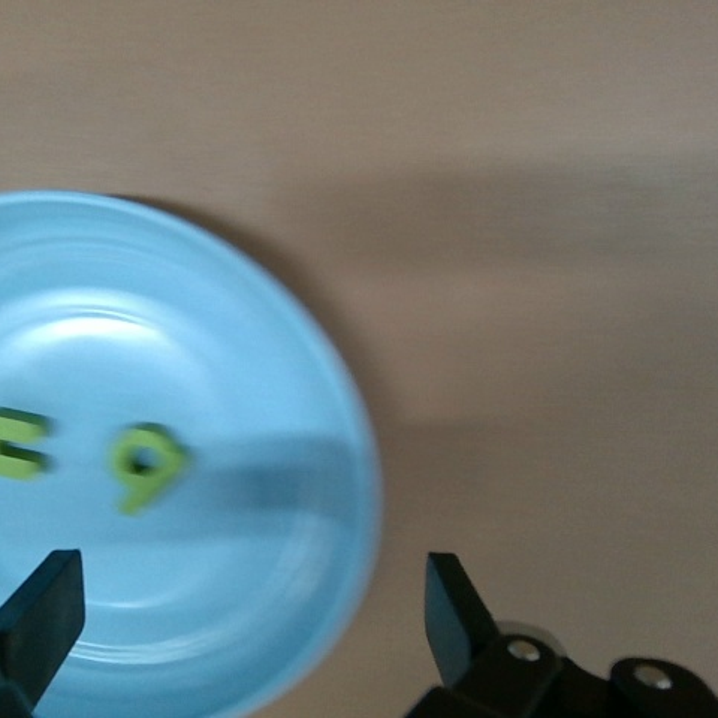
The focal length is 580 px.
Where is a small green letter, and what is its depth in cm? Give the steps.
Pixel: (2, 427)
Endpoints: (11, 477), (13, 410)
Apparent size = sqrt((13 - 11)^2 + (477 - 410)^2) = 67 px
Physical size ≈ 2.5 cm
Distance from the camera = focal length * physical size / apparent size = 580 * 2.5 / 67 = 21.6 cm
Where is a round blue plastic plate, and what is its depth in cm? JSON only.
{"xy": [32, 355], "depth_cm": 20.4}
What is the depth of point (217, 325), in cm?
19.3
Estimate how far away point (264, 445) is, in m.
0.204
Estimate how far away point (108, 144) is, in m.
0.189
